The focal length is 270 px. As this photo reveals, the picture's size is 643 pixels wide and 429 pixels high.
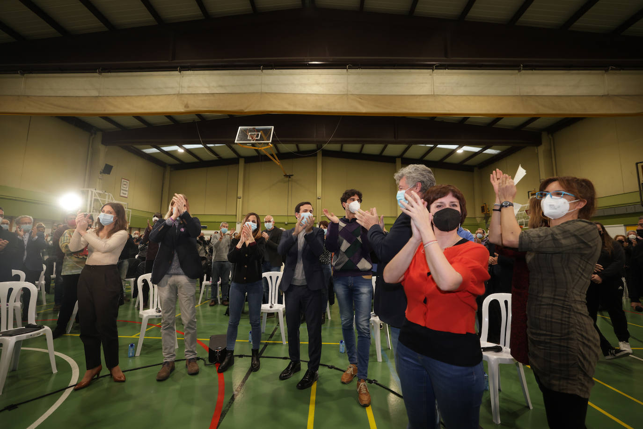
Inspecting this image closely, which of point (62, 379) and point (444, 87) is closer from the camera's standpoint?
point (62, 379)

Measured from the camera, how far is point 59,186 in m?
10.1

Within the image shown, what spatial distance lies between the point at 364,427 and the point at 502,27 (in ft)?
28.9

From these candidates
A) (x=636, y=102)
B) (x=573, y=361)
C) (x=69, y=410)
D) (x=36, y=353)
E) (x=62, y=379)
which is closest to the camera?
(x=573, y=361)

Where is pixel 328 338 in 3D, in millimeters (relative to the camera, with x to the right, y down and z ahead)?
(111, 1891, 4145)

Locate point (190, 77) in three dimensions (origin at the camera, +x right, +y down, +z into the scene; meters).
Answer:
(-3.49, -3.64, 7.22)

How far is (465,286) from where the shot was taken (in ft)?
3.29

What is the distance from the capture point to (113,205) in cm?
275

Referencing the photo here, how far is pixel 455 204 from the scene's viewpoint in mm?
1186

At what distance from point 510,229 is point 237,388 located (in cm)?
268

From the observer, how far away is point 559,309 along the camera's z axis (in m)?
1.26

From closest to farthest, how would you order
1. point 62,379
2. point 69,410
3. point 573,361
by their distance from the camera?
1. point 573,361
2. point 69,410
3. point 62,379

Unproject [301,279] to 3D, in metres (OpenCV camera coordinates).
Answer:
(-0.20, 0.64, 2.66)

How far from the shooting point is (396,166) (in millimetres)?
15703

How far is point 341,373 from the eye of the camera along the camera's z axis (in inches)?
115

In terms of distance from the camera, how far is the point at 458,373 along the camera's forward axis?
100 centimetres

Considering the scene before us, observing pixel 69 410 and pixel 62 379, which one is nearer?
pixel 69 410

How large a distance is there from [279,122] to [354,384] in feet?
32.6

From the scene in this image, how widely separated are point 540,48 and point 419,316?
862cm

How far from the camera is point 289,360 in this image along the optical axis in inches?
130

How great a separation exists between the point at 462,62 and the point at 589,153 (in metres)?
6.99

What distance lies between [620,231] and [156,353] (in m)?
12.9
